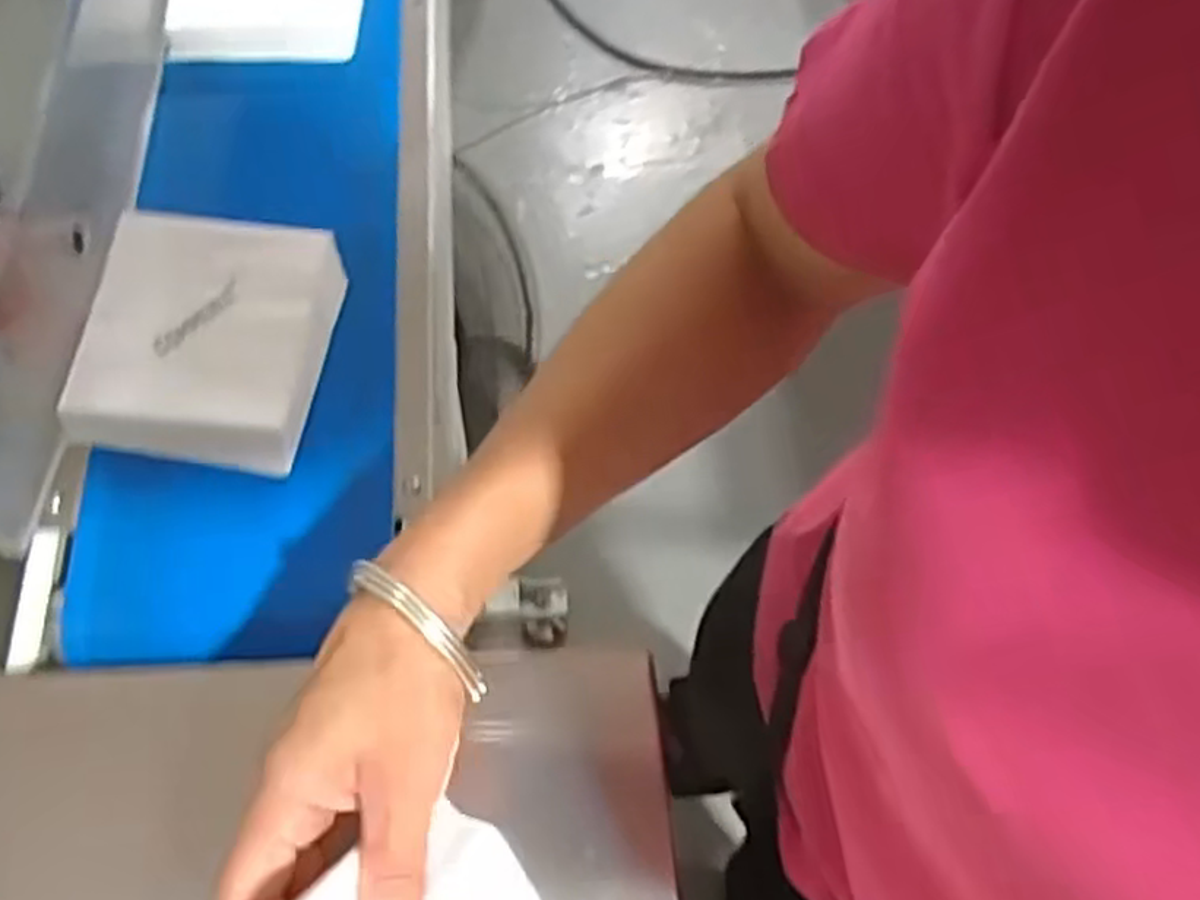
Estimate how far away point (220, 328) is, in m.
0.488
